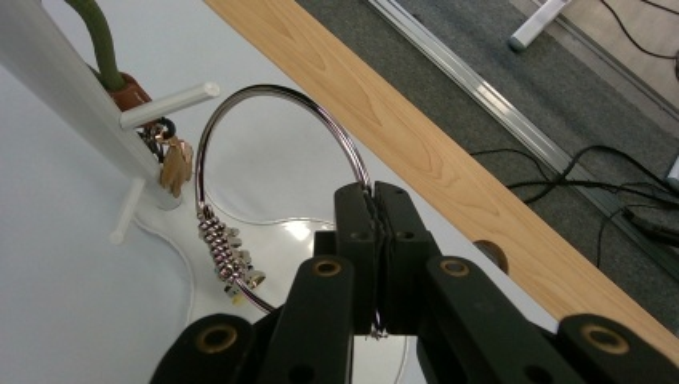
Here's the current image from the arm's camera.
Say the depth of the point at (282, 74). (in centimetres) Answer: approx. 33.3 centimetres
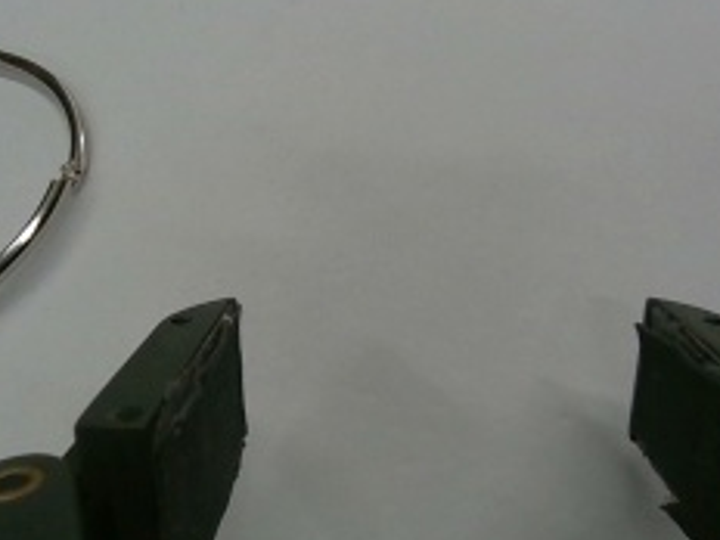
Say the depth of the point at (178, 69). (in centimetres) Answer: approx. 17.1 centimetres
